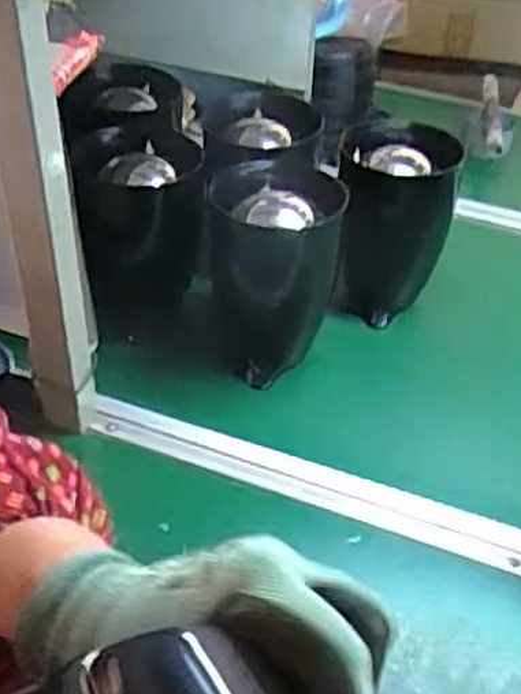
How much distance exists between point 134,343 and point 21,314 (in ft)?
0.552

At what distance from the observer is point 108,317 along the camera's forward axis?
3.058ft

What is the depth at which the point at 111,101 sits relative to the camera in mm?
954

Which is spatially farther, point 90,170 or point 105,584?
point 90,170

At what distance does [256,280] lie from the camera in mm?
821

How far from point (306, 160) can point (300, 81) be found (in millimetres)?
310

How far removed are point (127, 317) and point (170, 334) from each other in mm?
51

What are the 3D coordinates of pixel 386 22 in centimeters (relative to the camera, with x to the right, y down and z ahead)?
(24.9, -64.2, 165.4)

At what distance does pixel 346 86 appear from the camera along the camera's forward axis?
109.4cm

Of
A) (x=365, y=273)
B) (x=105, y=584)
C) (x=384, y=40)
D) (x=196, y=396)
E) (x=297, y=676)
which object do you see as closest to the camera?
(x=297, y=676)

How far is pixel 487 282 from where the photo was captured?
3.185ft

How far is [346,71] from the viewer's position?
1.075 meters

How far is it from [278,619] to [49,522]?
125 mm

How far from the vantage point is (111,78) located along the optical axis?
965 millimetres

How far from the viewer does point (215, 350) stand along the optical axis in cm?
90.7

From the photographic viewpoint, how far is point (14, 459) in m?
0.362

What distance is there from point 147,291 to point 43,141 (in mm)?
307

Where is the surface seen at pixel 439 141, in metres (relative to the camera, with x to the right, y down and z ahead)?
(0.197, -0.226, 0.915)

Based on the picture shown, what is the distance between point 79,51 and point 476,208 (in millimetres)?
662

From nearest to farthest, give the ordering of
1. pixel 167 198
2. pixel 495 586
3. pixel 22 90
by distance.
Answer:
pixel 22 90, pixel 495 586, pixel 167 198

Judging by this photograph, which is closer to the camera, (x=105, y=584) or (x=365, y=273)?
(x=105, y=584)

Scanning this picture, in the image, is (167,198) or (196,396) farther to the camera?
(196,396)

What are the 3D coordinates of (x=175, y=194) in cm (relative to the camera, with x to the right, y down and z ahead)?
(-8.0, -14.4, 79.1)
